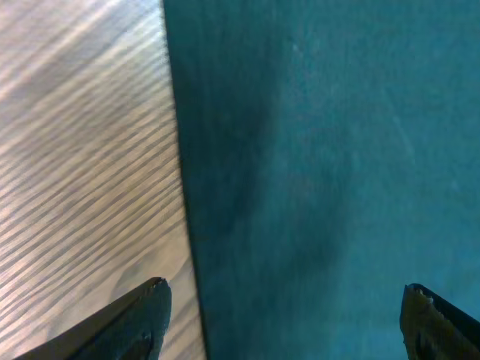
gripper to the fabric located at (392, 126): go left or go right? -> right
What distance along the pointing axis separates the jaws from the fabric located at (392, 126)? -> 3.5 in
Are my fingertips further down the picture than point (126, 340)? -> no
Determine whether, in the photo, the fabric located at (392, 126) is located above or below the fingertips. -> above
